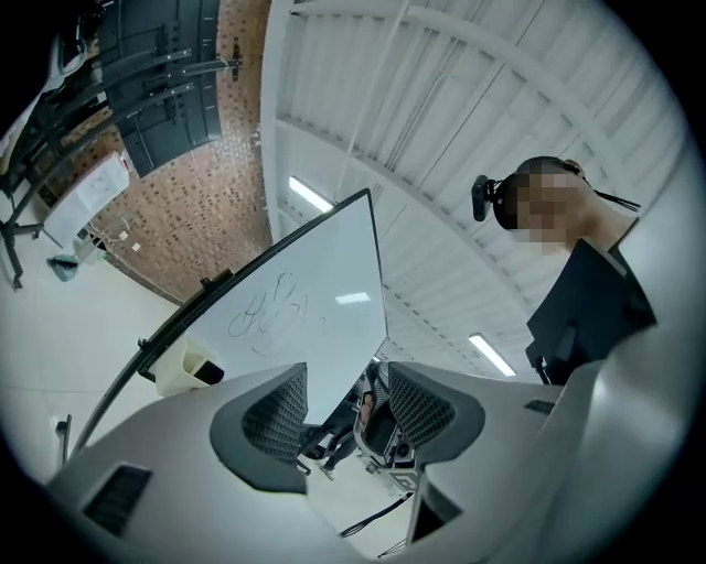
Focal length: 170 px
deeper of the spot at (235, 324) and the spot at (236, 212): The spot at (236, 212).
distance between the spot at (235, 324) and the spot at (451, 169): 1.858 meters.
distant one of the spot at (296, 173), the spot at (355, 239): The spot at (296, 173).
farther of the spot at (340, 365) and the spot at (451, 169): The spot at (451, 169).
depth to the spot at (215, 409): 0.047 meters.
